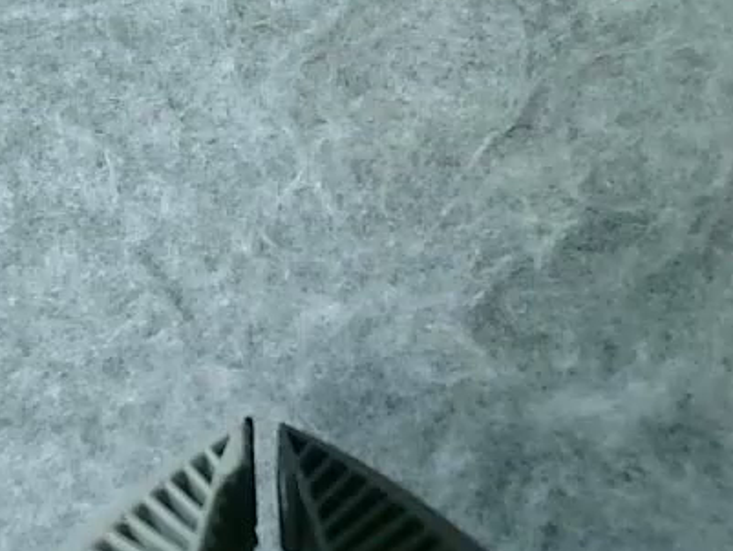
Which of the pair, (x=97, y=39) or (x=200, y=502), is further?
(x=97, y=39)

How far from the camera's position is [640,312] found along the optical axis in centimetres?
16.6

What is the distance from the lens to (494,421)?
16.0cm

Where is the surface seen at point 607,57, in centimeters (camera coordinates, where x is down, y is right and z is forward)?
(-4.8, 5.4, 18.9)

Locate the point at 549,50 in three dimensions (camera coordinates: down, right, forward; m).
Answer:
(-0.051, 0.041, 0.191)

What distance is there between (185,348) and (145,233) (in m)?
0.029

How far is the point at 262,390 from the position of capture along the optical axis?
16.7cm

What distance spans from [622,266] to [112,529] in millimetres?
115

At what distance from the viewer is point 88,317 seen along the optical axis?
0.580 feet

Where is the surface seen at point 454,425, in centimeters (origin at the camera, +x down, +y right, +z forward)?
(2.9, 1.7, 16.1)

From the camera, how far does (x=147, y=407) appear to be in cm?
16.8

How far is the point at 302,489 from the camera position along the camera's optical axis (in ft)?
0.357

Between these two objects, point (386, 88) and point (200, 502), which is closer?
point (200, 502)

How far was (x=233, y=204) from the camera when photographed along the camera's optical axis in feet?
0.604

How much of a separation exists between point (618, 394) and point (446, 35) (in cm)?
9.1

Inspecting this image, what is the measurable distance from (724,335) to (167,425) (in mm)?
112

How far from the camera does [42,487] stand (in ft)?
0.537

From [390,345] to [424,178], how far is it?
0.039 meters

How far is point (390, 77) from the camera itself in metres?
0.193

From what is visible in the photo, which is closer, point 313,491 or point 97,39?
point 313,491

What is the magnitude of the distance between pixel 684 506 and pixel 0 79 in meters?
0.181
